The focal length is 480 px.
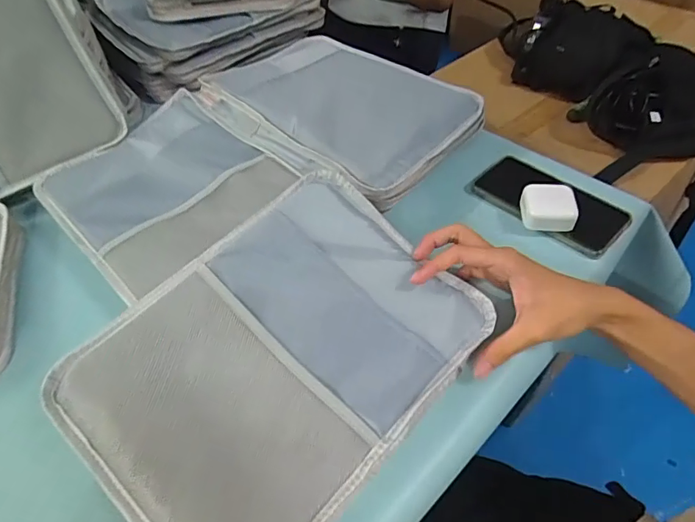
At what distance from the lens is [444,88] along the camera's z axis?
60.2 centimetres

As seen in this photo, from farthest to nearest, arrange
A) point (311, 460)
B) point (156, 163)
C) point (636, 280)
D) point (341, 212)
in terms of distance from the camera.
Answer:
point (636, 280) > point (156, 163) > point (341, 212) > point (311, 460)

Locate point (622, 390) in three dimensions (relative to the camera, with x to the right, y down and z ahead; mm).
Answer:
(632, 298, 1098)

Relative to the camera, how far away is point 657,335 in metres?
0.41

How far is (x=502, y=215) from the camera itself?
545 mm

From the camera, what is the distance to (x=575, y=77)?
0.76m

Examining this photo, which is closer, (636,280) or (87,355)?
(87,355)

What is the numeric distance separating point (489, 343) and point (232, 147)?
35.9 cm

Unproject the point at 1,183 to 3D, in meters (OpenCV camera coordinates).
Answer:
(-0.408, -0.091, 0.564)

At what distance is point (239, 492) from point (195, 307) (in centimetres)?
14.6

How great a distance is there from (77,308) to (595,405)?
1092 millimetres

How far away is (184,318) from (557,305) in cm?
30.9

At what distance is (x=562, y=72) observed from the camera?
0.76 m

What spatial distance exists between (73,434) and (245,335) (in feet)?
0.46

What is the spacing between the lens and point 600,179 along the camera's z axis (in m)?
0.59

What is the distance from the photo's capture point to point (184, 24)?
2.417 ft

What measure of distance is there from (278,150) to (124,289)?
0.738 ft

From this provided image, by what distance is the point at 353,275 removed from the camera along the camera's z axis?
0.43 m

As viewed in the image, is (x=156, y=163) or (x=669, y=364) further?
(x=156, y=163)

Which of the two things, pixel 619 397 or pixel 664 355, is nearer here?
pixel 664 355

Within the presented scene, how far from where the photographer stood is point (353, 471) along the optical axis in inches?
13.42

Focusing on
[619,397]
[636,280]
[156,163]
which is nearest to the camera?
[156,163]

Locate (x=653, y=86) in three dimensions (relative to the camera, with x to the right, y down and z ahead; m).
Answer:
(0.422, -0.240, 0.659)
